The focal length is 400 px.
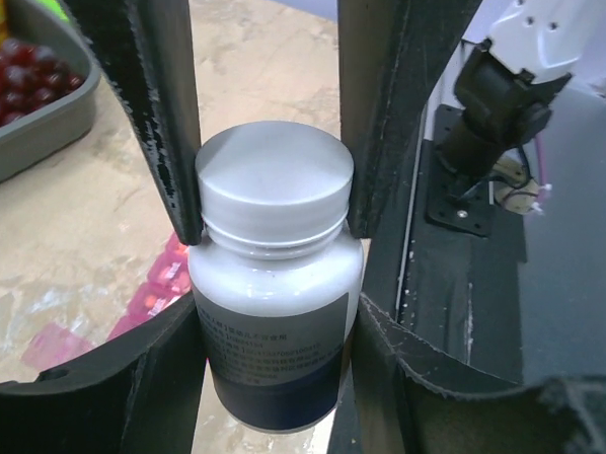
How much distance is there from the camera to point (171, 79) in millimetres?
74

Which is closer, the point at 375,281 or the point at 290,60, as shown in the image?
the point at 375,281

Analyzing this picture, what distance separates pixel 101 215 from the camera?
1.157 feet

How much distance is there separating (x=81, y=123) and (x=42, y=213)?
9.5cm

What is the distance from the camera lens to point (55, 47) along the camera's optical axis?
0.403 m

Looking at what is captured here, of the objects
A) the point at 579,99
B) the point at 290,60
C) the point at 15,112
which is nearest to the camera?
the point at 15,112

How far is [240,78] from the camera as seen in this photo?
1.618 ft

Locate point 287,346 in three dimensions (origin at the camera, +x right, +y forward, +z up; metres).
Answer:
(-0.004, 0.103, -0.031)

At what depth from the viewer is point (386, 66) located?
7.2cm

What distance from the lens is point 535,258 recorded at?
0.410m

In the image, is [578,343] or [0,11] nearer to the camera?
[578,343]

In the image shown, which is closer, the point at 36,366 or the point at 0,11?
the point at 36,366

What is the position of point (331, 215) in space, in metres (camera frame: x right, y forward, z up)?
(0.007, 0.092, 0.003)

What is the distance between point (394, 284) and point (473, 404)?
33.7 centimetres

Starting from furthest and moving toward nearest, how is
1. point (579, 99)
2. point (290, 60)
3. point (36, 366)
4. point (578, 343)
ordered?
point (579, 99) > point (290, 60) > point (578, 343) > point (36, 366)

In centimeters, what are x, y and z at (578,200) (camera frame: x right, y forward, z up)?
(33.2, 47.3, 3.2)

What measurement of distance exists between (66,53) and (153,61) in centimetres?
41.6

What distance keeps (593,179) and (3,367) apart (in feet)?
2.110

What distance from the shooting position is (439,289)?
14.57 inches

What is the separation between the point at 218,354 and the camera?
4.47 inches

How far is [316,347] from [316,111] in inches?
16.39

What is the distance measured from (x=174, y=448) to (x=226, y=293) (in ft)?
0.146

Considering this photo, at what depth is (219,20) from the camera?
21.89 inches
